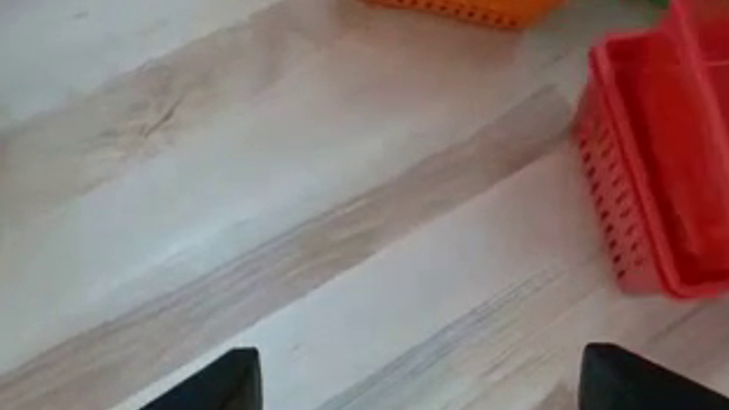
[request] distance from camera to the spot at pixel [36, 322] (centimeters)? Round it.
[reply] 30 cm
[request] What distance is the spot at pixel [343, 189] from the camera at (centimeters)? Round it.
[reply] 34 cm
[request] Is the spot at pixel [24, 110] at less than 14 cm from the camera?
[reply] No
